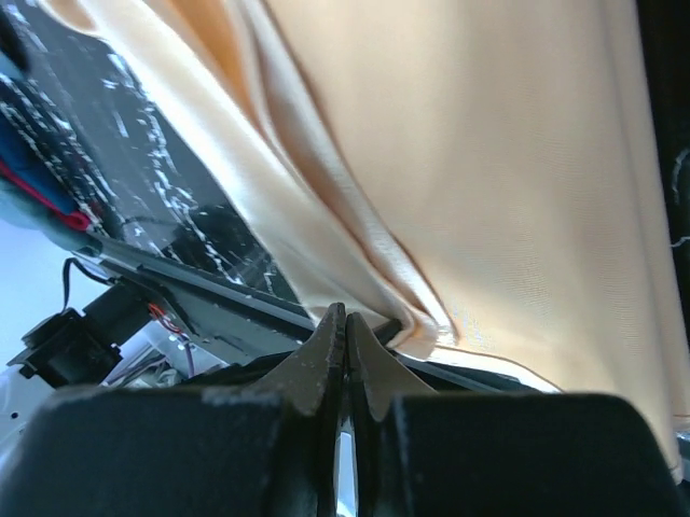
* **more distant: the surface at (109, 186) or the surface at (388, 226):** the surface at (109, 186)
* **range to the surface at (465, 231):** 13.6 cm
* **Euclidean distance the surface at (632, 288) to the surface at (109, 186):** 37.4 cm
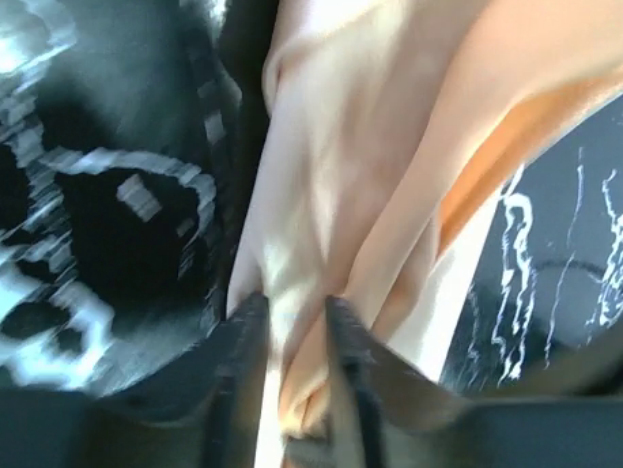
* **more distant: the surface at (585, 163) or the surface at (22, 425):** the surface at (585, 163)
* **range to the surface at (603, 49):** 15.1 cm
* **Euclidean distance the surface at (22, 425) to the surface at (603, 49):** 16.9 cm
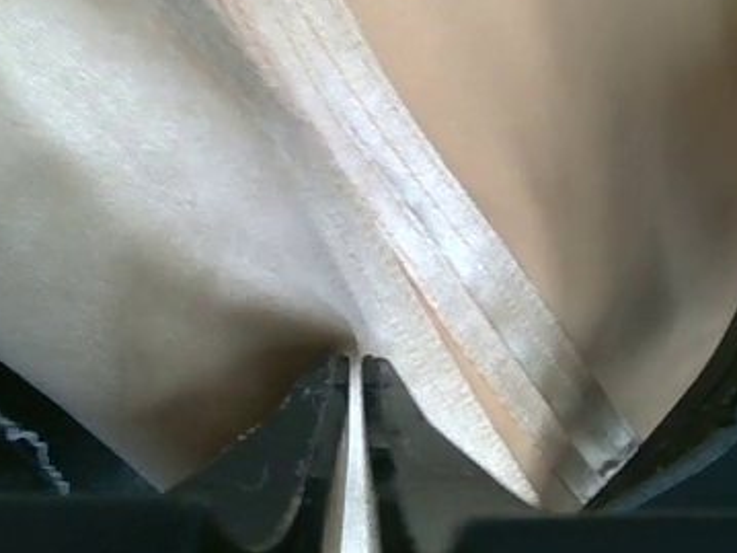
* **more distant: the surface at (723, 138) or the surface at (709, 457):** the surface at (723, 138)
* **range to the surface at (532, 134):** 16.5 cm
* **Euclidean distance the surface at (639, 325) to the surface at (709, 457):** 5.0 cm
